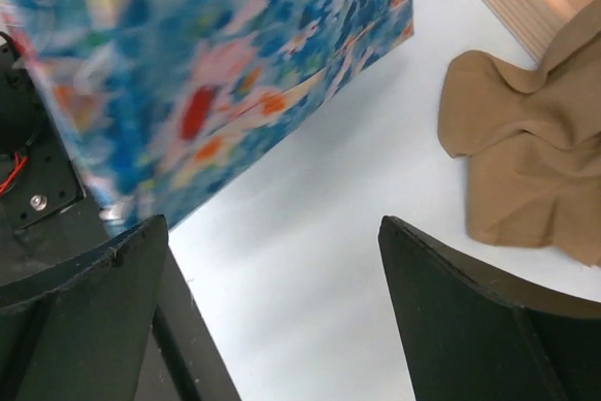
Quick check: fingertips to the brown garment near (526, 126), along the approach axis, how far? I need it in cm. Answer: 14.4 centimeters
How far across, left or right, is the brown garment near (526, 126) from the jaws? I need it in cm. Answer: Right: 19.4 centimeters
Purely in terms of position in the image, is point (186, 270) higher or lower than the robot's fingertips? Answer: Lower
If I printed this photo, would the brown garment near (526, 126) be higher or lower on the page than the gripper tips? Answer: Higher
